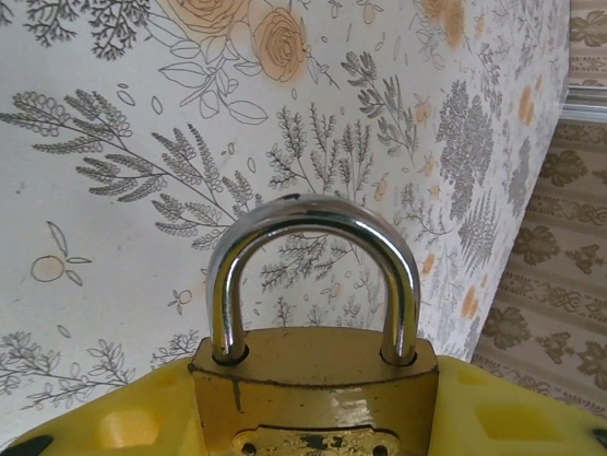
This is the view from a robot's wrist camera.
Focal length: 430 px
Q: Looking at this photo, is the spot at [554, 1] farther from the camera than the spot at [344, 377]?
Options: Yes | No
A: Yes
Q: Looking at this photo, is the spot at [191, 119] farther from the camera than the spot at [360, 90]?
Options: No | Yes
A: No
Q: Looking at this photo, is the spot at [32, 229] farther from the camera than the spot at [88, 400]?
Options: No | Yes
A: No
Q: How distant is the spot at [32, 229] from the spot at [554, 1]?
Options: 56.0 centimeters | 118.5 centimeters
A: 56.0 centimeters
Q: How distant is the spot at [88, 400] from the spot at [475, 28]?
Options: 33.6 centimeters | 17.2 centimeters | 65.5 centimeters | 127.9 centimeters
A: 33.6 centimeters
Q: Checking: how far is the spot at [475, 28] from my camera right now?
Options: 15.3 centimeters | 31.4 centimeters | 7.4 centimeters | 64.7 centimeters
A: 31.4 centimeters
